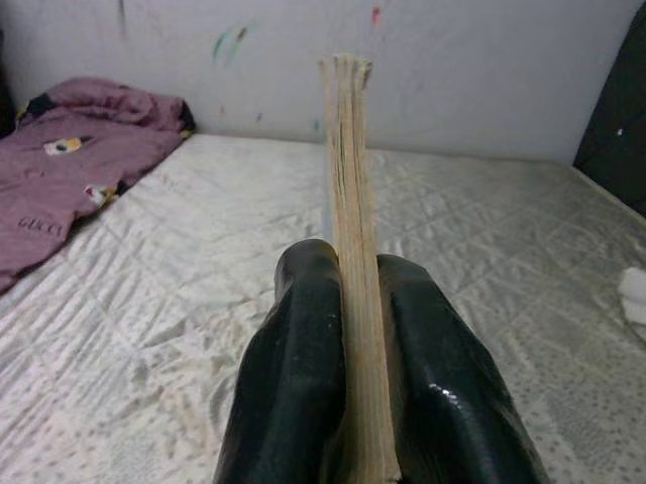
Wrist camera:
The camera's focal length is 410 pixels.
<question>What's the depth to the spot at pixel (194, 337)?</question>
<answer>about 23.0 in</answer>
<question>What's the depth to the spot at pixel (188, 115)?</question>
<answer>about 49.9 in</answer>
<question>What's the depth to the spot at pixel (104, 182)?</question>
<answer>about 36.5 in</answer>
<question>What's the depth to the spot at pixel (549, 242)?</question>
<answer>about 35.5 in</answer>
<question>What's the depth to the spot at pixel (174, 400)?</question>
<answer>about 19.5 in</answer>
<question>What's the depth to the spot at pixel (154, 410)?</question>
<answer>about 19.0 in</answer>
